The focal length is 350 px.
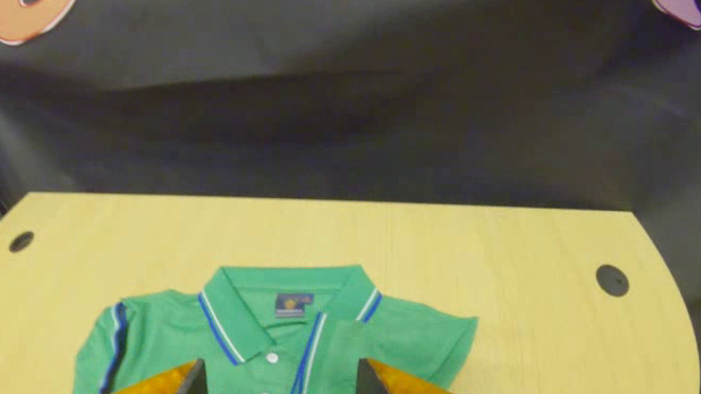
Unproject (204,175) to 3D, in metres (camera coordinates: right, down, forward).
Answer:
(-0.223, -0.041, 0.490)

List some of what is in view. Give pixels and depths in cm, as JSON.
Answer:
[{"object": "wooden table", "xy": [535, 358], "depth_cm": 24.7}]

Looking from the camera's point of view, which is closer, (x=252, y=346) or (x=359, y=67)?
(x=252, y=346)

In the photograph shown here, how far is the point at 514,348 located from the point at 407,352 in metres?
0.108

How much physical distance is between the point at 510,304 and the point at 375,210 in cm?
21.1

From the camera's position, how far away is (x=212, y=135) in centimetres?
43.9

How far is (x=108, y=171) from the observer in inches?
19.63

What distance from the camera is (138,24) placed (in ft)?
1.061

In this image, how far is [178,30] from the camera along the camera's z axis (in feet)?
1.096

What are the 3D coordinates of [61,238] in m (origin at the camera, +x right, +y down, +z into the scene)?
(-0.402, 0.061, 0.348)

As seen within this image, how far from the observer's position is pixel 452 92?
1.206 ft

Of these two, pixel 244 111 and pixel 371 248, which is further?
pixel 244 111

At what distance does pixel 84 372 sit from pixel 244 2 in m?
0.461

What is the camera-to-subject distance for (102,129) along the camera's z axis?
439 mm

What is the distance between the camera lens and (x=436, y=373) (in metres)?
0.232

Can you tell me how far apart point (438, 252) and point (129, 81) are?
0.477m

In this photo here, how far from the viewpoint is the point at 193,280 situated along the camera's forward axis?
12.38 inches

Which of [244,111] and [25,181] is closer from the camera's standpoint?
[244,111]
